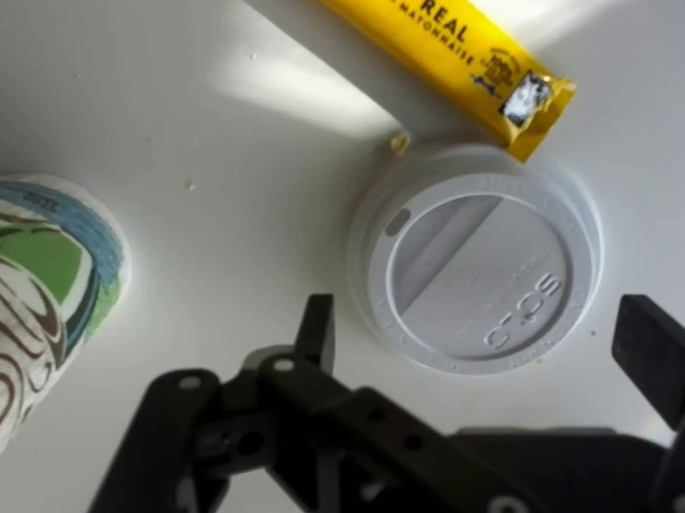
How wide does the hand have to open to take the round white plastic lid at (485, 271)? Close to 9.1 centimetres.
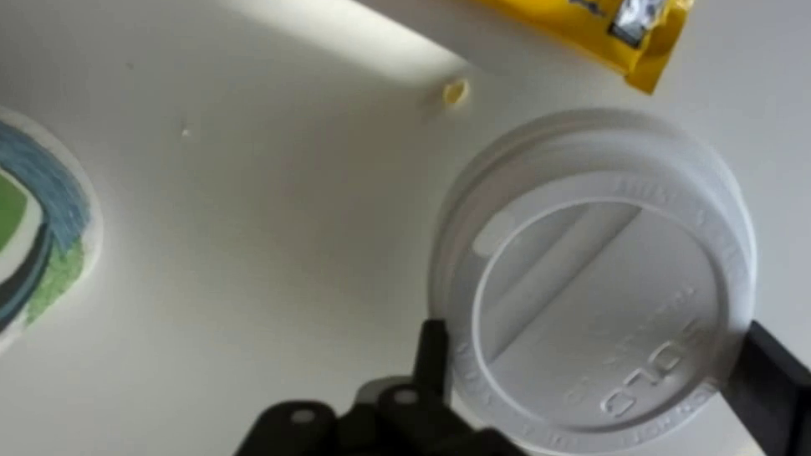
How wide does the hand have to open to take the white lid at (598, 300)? Close to 8.5 centimetres.
